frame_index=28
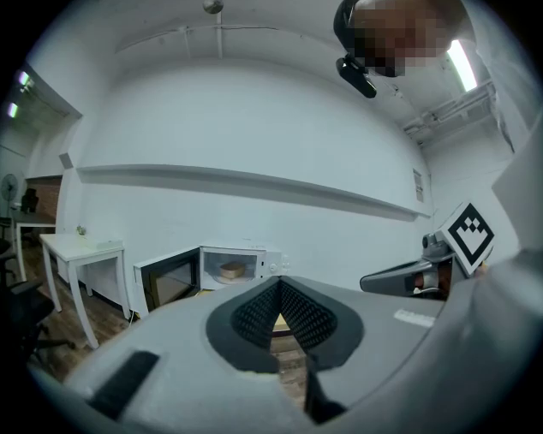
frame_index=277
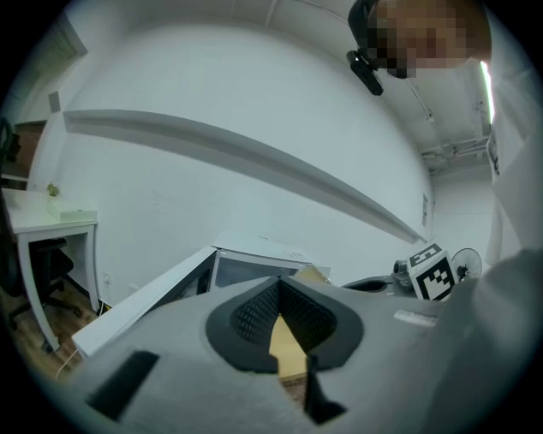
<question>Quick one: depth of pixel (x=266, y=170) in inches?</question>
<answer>31.7</answer>
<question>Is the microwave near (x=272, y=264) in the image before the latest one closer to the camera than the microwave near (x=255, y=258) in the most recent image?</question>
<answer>No.</answer>
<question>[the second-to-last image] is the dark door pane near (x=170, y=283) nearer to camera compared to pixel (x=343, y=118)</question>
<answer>Yes.</answer>
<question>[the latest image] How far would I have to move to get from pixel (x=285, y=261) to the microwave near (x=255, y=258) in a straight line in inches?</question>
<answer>4.2</answer>
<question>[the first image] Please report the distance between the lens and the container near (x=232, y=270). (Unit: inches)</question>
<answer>27.9</answer>
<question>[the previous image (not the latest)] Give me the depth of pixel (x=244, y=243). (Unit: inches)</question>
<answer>33.4</answer>
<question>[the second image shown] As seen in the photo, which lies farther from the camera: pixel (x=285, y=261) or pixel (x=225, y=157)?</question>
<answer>pixel (x=225, y=157)</answer>
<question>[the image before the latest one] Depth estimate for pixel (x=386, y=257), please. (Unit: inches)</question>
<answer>52.8</answer>
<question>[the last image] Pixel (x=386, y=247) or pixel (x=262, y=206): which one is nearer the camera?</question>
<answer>pixel (x=262, y=206)</answer>
